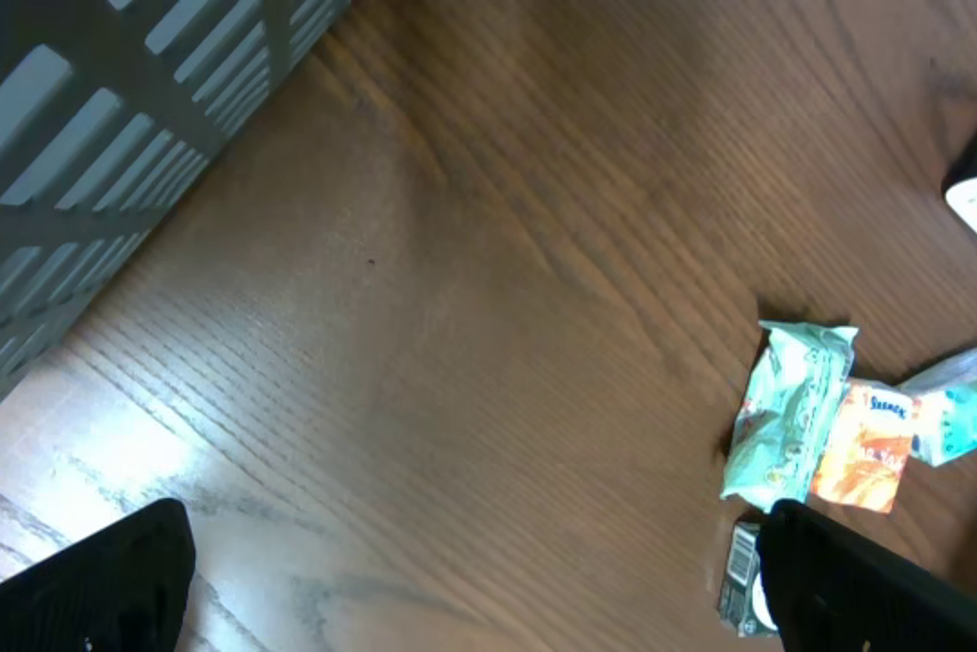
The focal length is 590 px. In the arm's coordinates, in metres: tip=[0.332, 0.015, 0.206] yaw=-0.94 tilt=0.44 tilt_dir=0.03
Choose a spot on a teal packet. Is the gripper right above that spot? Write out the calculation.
Teal packet: at (798, 379)
Where the gripper would land: (362, 352)
Offset right in the image ≈ 0.240 m
Offset up in the image ≈ -0.017 m
Image right, in the arm's axes = (cos(yaw), sin(yaw)) = (cos(-0.94), sin(-0.94)) = (0.590, -0.808)
Image up, in the arm's axes = (-sin(yaw), cos(yaw)) = (0.808, 0.590)
Move = offset right × image right + offset up × image up = 0.240 × (0.590, -0.808) + (-0.017) × (0.808, 0.590) = (0.128, -0.204) m
Goal = tip + move = (0.332, 0.015) + (0.128, -0.204) = (0.460, -0.189) m
Distance to move = √(0.128² + (-0.204)²) = 0.241 m
Lined up (within 0.02 m)? 0.241 ≥ 0.02, so no
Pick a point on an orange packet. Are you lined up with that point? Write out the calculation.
Orange packet: at (871, 437)
Where the gripper would land: (362, 352)
Offset right in the image ≈ 0.297 m
Offset up in the image ≈ -0.055 m
Image right, in the arm's axes = (cos(yaw), sin(yaw)) = (cos(-0.94), sin(-0.94)) = (0.590, -0.808)
Image up, in the arm's axes = (-sin(yaw), cos(yaw)) = (0.808, 0.590)
Move = offset right × image right + offset up × image up = 0.297 × (0.590, -0.808) + (-0.055) × (0.808, 0.590) = (0.131, -0.272) m
Goal = tip + move = (0.332, 0.015) + (0.131, -0.272) = (0.463, -0.257) m
Distance to move = √(0.131² + (-0.272)²) = 0.302 m
Lined up (within 0.02 m)? 0.302 ≥ 0.02, so no
